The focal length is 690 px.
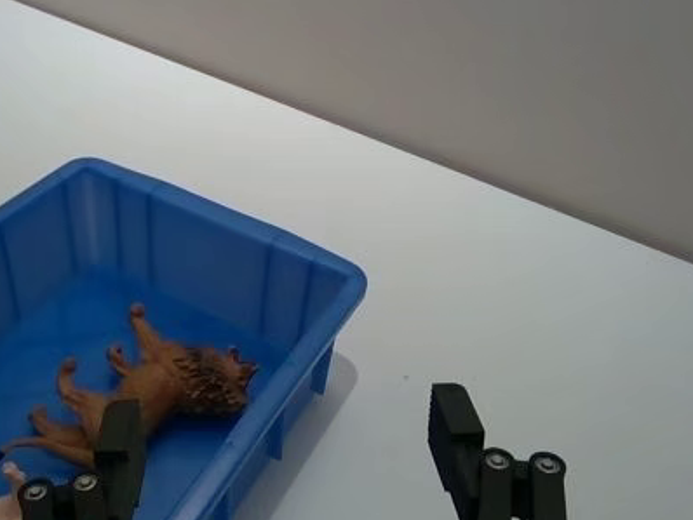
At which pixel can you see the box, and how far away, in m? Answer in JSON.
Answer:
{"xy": [220, 211], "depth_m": 0.350}

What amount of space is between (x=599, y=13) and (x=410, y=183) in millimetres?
170

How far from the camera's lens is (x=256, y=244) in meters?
0.342

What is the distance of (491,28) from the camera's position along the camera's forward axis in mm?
497

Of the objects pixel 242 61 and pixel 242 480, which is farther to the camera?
pixel 242 61

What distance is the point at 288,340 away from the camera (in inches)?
14.64

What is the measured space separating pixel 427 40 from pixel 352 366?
0.273m

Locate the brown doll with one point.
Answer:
[150, 395]

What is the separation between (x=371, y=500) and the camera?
32.0 centimetres

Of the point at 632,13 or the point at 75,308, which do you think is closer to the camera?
the point at 75,308

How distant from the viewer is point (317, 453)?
1.092 feet

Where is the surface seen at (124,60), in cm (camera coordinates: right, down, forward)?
(-21.0, -19.1, 62.6)

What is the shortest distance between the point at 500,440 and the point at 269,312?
0.442ft

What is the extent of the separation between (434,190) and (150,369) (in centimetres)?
28.5

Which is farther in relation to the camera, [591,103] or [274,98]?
[274,98]

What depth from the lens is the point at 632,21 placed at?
455 millimetres

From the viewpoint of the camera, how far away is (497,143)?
54.3 centimetres

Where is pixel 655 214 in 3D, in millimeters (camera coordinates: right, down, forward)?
(220, -33, 516)

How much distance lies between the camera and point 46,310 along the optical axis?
36.6 cm
